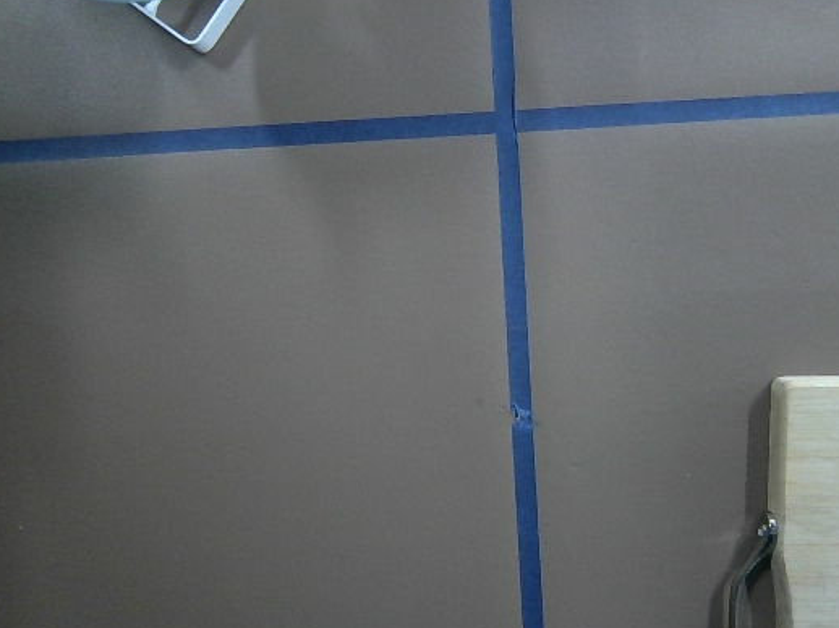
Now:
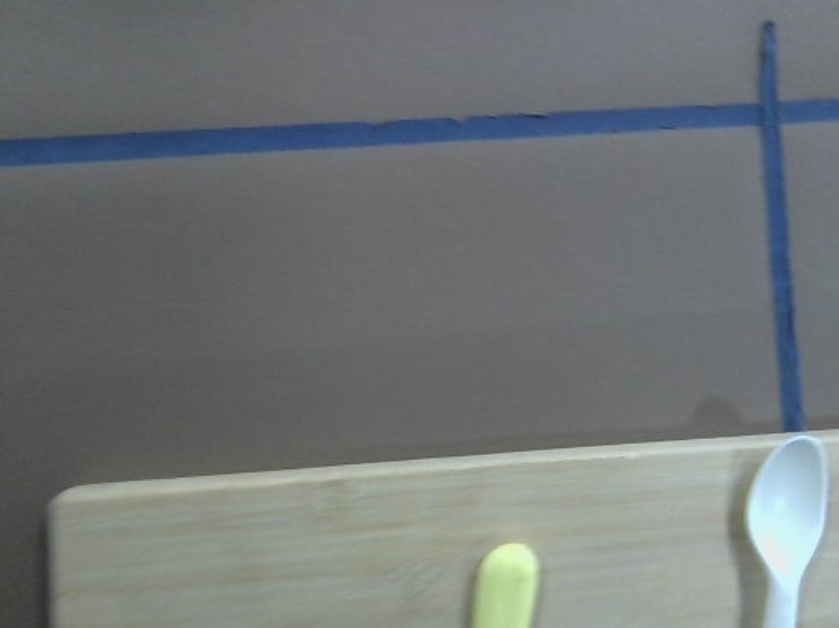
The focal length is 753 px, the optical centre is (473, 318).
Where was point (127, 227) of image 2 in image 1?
[831, 172]
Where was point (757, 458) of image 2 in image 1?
out of view
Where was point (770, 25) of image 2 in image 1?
out of view
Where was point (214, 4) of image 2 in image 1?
out of view
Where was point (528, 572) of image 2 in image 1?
out of view
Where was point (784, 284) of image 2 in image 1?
out of view
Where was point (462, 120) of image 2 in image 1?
out of view
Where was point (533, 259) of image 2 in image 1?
out of view
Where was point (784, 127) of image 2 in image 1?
out of view
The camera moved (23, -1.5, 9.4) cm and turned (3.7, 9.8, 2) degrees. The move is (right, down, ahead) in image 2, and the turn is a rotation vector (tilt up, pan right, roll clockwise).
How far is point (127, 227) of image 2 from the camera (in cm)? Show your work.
Match in image 1: (831, 172)
Lens distortion: small
Without the rotation = (831, 172) rotated by (-3.7, -9.8, -2) degrees = (677, 220)
Disparity in x = 677 - 127 = 550 px
Pixels from centre = 677 - 473 = 204 px
Depth = (focal length * move right - pixels from centre * move ahead) / disparity = (753 * 23 - 204 * 9.4) / 550 = (17319 - 1917.6) / 550 = 15401.4 / 550 = 28.0 cm
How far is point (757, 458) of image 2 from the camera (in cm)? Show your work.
Match in image 1: out of view, so can't triangulate
Depth ~ 30.3 cm
